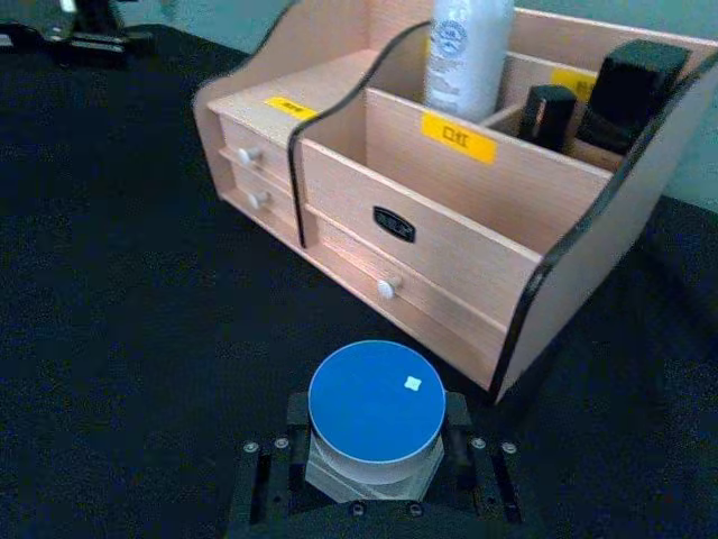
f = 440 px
Input: How much farther away does the point at (x=84, y=84) sit than the point at (x=104, y=401) in cm? Number only.
Output: 34.5
Input: Check which of the point at (x=429, y=412) and the point at (x=691, y=170) is farther from the camera.
Output: point at (x=691, y=170)
Input: Please report the distance between the lens and the jar at pixel (x=376, y=404). Give it in cm. Number only.
Output: 14.6
Input: Which lies at a shorter distance from the camera: the point at (x=212, y=106) or the point at (x=71, y=176)?
Output: point at (x=212, y=106)
Input: How far into the scene is the point at (x=187, y=28), counting from the camera in cm? Number only.
Output: 76.4
Input: Not the pixel distance, the real one: how far is the jar at pixel (x=376, y=404) from the point at (x=104, y=401) in cm? Number only.
Output: 17.9
